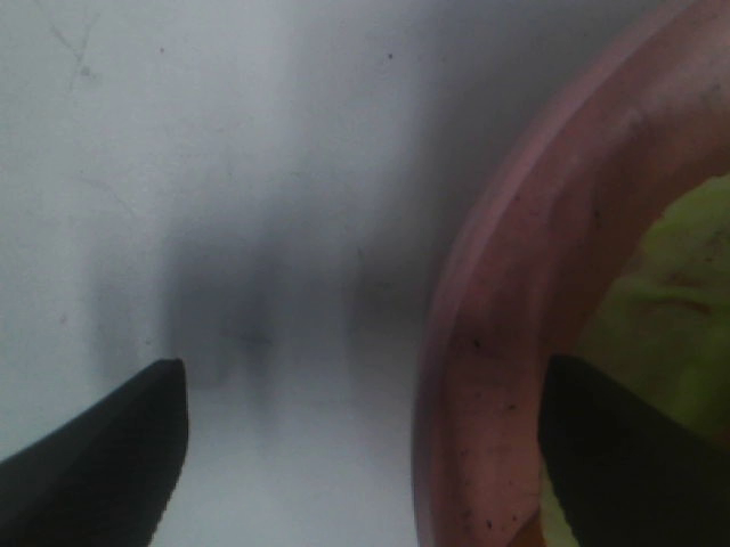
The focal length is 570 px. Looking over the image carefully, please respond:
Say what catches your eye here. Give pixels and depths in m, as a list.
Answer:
- sandwich (673,296): 0.120 m
- pink plate (502,296): 0.127 m

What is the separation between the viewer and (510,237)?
0.412ft

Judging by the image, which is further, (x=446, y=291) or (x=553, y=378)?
(x=446, y=291)

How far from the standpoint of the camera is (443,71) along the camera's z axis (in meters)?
0.129

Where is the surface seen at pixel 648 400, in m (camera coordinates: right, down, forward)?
(0.059, 0.031, 0.120)

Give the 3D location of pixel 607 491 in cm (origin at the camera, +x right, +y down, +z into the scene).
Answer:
(4.0, 4.0, 9.4)

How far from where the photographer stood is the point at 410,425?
0.147 m

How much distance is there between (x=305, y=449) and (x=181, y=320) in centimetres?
4.5

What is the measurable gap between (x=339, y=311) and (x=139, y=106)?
6.4 centimetres

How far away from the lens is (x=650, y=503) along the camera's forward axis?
0.082 metres

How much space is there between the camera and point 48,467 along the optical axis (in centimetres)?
7.6

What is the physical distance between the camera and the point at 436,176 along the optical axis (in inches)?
5.27

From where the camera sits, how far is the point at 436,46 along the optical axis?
128 millimetres

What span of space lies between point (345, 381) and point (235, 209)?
1.99 inches

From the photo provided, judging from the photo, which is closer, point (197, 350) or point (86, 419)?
point (86, 419)

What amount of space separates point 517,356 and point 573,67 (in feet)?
0.221

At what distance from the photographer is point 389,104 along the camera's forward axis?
129mm

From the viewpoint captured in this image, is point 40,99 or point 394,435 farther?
point 394,435
